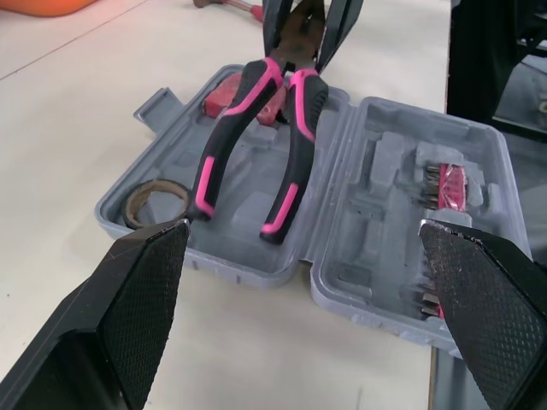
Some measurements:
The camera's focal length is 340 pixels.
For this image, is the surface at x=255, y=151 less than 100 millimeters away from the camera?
No.
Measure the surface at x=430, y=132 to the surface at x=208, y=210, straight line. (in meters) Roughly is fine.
Approximately 0.21 meters.
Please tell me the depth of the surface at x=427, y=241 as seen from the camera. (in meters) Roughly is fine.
Approximately 0.10 meters.
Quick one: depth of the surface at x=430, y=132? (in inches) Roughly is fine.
Approximately 11 inches.
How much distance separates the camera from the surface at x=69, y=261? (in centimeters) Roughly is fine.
Approximately 19 centimeters.
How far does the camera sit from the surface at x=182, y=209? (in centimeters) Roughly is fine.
Approximately 21 centimeters.
